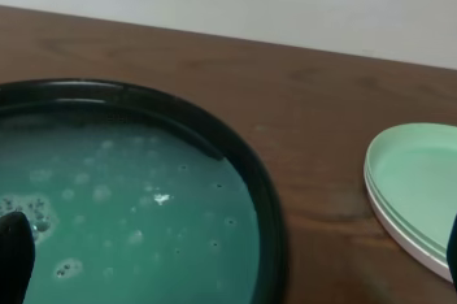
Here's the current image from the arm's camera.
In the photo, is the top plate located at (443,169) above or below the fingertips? Above
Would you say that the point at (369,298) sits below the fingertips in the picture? Yes
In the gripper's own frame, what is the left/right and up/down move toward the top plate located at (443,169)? Right by 19.2 centimetres / down by 15.3 centimetres
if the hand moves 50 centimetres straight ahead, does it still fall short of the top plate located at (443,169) No
